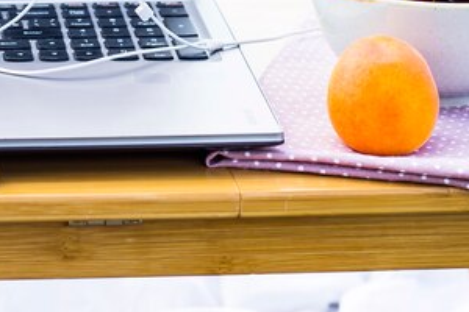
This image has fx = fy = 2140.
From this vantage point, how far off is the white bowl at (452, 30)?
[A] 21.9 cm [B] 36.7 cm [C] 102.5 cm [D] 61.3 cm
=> [C]
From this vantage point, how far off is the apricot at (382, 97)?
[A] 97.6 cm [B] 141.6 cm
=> [A]
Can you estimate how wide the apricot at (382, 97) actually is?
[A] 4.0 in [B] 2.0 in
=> [B]
